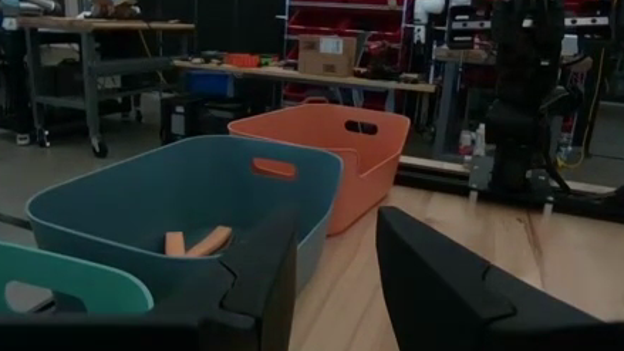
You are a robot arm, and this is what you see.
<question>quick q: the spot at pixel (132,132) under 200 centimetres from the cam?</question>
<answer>No</answer>
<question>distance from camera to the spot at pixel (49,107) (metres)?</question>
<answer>3.624 metres or so.</answer>
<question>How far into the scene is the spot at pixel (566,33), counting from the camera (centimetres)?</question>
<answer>Approximately 54.3 centimetres.</answer>
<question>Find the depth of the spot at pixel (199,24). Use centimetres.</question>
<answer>It's roughly 448.7 centimetres from the lens.</answer>
